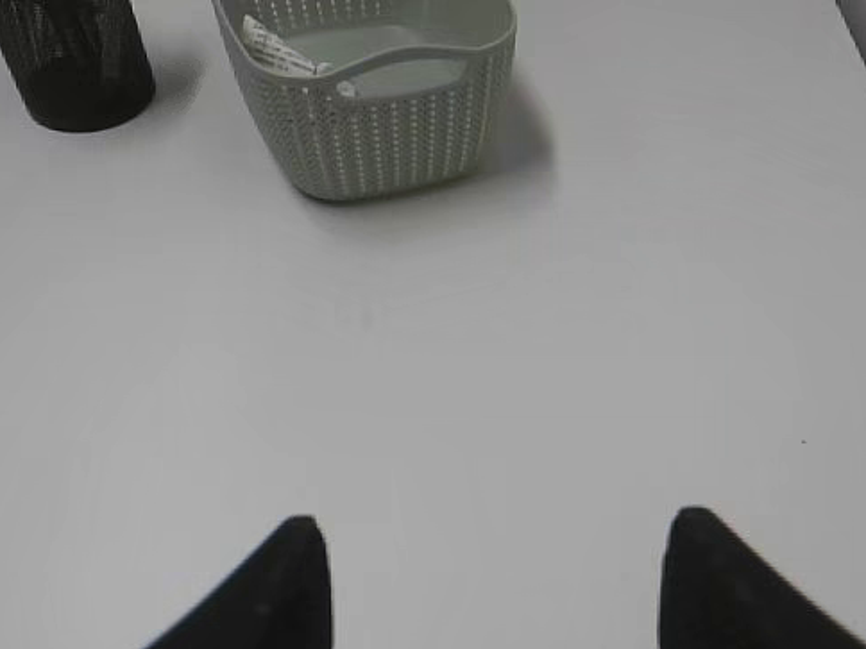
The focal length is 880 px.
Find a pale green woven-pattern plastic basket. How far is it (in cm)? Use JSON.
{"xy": [373, 81], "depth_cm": 45.9}
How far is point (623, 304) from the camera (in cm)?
45.6
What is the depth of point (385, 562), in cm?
36.3
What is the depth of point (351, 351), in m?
0.43
